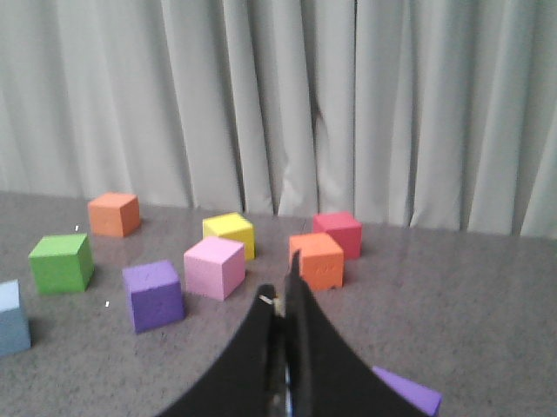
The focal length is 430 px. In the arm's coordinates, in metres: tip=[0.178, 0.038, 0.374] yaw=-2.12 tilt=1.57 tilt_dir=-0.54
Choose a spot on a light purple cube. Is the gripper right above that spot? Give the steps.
Light purple cube: pixel (153, 290)
Where the gripper would land: below the picture
Gap right in the picture: about -0.159 m
Gap up in the picture: about 0.336 m
Picture right, in the arm's axes = (cos(yaw), sin(yaw)) = (cos(-2.12), sin(-2.12)) = (-0.522, -0.853)
Picture up, in the arm's axes = (-sin(yaw), cos(yaw)) = (0.853, -0.522)
Move = gap right * picture right + gap up * picture up = -0.159 * (-0.522, -0.853) + 0.336 * (0.853, -0.522) = (0.370, -0.040) m
Goal = tip + move = (0.178, 0.038) + (0.370, -0.040) = (0.548, -0.002) m
Distance to move = sqrt(0.370^2 + (-0.040)^2) = 0.372 m
Lined up (within 0.02 m)? 0.372 >= 0.02, so no
